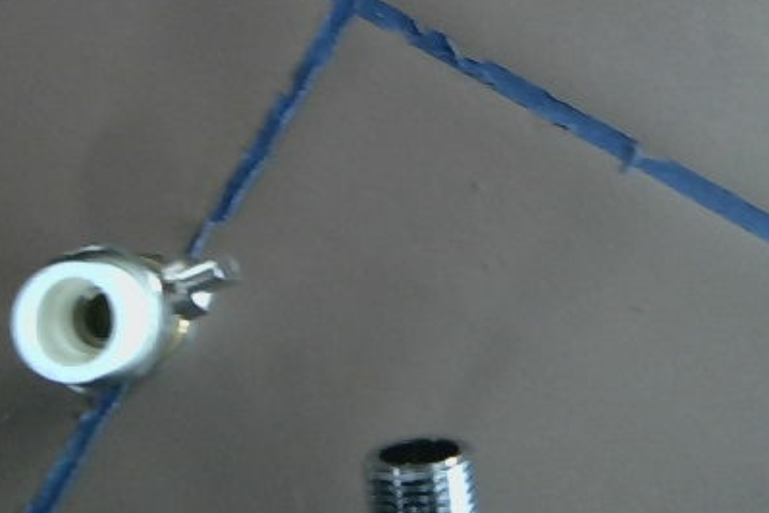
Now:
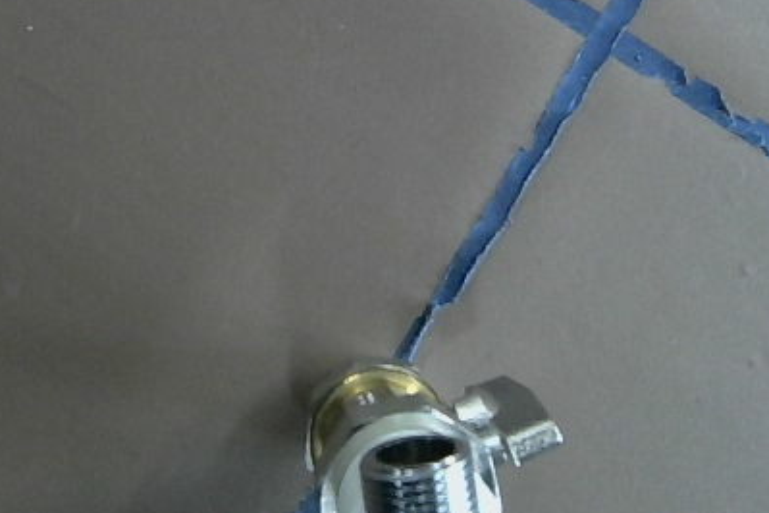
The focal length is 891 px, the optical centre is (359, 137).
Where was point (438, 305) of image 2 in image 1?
[211, 222]
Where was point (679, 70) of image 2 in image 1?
[413, 23]
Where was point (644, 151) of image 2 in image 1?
[386, 91]
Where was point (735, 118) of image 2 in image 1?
[463, 60]
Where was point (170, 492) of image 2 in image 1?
out of view
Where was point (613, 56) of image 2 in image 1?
[357, 15]
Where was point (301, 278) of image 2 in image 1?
[100, 205]
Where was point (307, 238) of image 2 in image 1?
[105, 172]
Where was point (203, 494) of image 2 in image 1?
[20, 380]
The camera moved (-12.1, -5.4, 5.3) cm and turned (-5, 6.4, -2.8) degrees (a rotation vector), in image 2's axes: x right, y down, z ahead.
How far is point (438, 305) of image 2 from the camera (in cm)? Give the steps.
Same point in image 1: (211, 222)
Lens distortion: small
With the camera's turn undone = (211, 222) rotated by (5, -6.4, 2.8) degrees = (105, 135)
Shift in x = 105 - 438 = -333 px
Pixels from centre = 105 - 359 = -254 px
Depth = (focal length × move right - pixels from centre × move ahead) / shift = (891 × (-12.1) - (-254) × 5.3) / (-333) = (-10781.1 - (-1346.2)) / (-333) = -9434.9 / (-333) = 28.3 cm
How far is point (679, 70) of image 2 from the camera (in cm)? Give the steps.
Same point in image 1: (413, 23)
Lens distortion: small
With the camera's turn undone = (413, 23) rotated by (5, -6.4, 2.8) degrees = (321, -57)
Shift in x = 321 - 679 = -358 px
Pixels from centre = 321 - 359 = -38 px
Depth = (focal length × move right - pixels from centre × move ahead) / shift = (891 × (-12.1) - (-38) × 5.3) / (-358) = (-10781.1 - (-201.4)) / (-358) = -10579.7 / (-358) = 29.6 cm
